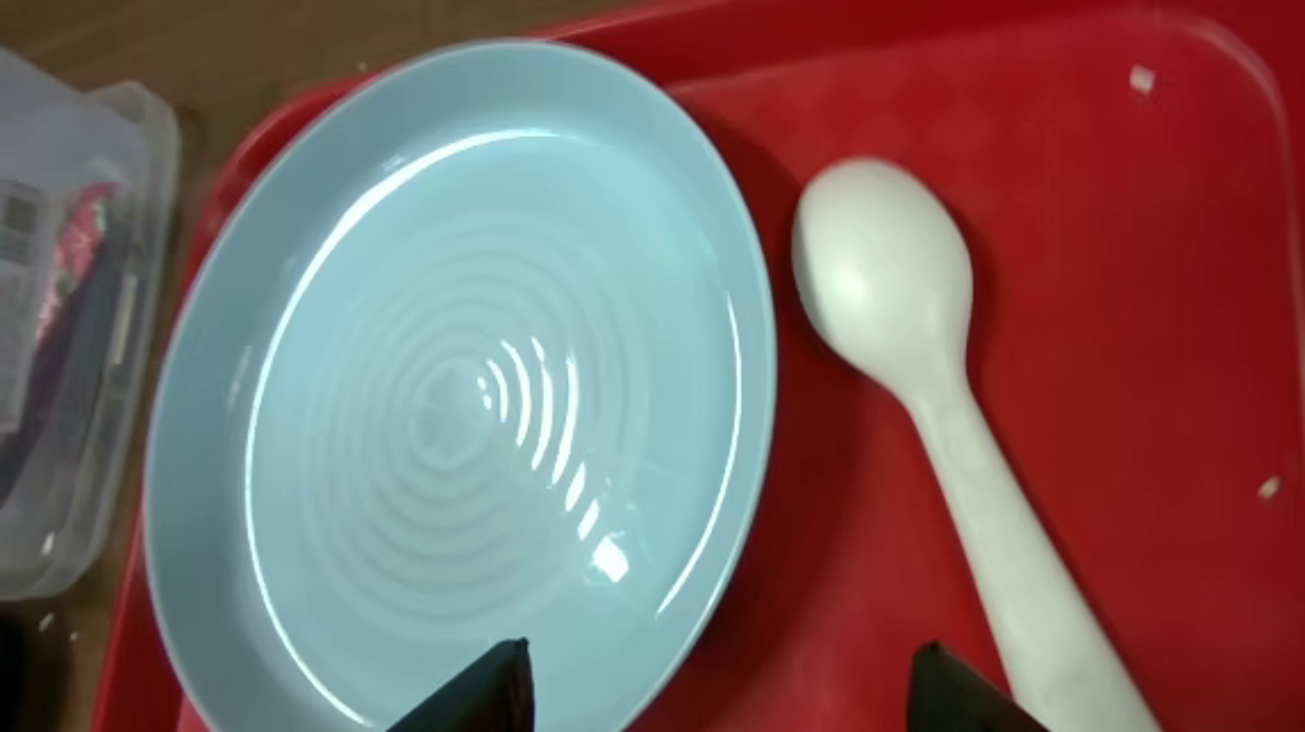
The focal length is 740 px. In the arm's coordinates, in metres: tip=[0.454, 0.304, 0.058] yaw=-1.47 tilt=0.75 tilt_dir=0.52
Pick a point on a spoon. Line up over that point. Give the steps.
Spoon: pixel (880, 258)
Spot straight below the gripper: (821, 650)
Error right in the picture: about 0.017 m
Error up in the picture: about 0.077 m
Picture right, in the arm's axes = (cos(yaw), sin(yaw)) = (cos(-1.47), sin(-1.47)) = (0.101, -0.995)
Picture up, in the arm's axes = (-sin(yaw), cos(yaw)) = (0.995, 0.101)
Move = error right * picture right + error up * picture up = 0.017 * (0.101, -0.995) + 0.077 * (0.995, 0.101) = (0.078, -0.009) m
Goal = tip + move = (0.454, 0.304) + (0.078, -0.009) = (0.532, 0.295) m
Length of the move = sqrt(0.078^2 + (-0.009)^2) = 0.079 m
Lined up already (within 0.02 m)? 0.079 >= 0.02, so no
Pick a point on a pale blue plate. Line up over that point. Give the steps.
Pale blue plate: pixel (462, 421)
Spot straight below the gripper: (821, 650)
Error right in the picture: about -0.091 m
Error up in the picture: about 0.052 m
Picture right, in the arm's axes = (cos(yaw), sin(yaw)) = (cos(-1.47), sin(-1.47)) = (0.101, -0.995)
Picture up, in the arm's axes = (-sin(yaw), cos(yaw)) = (0.995, 0.101)
Move = error right * picture right + error up * picture up = -0.091 * (0.101, -0.995) + 0.052 * (0.995, 0.101) = (0.043, 0.096) m
Goal = tip + move = (0.454, 0.304) + (0.043, 0.096) = (0.497, 0.400) m
Length of the move = sqrt(0.043^2 + 0.096^2) = 0.105 m
Lined up already (within 0.02 m)? 0.105 >= 0.02, so no
